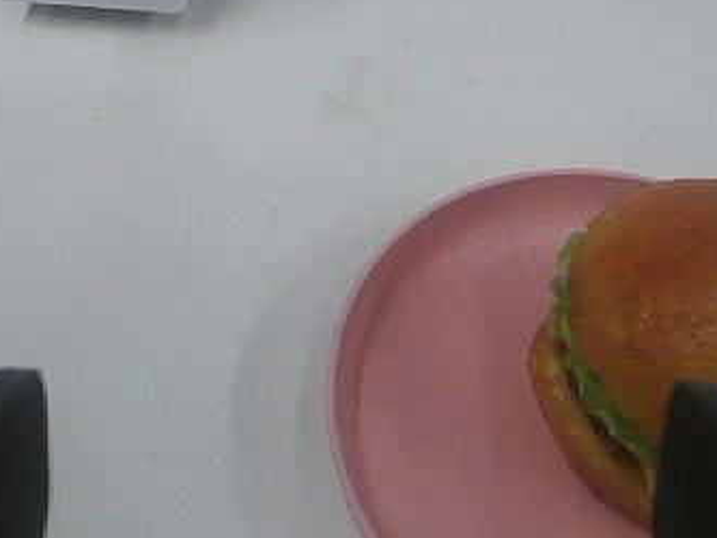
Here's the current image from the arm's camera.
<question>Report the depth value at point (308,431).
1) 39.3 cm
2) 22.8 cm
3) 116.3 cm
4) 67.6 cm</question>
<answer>1</answer>
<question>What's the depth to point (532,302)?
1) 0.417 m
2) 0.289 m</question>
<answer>1</answer>
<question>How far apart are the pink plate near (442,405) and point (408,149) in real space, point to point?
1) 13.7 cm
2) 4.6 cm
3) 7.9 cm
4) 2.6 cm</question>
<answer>1</answer>
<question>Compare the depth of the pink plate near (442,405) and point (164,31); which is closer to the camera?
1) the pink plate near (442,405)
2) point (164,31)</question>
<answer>1</answer>
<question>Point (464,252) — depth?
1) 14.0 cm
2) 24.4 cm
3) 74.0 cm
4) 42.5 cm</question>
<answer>4</answer>
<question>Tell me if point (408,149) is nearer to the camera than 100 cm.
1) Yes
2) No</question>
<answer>1</answer>
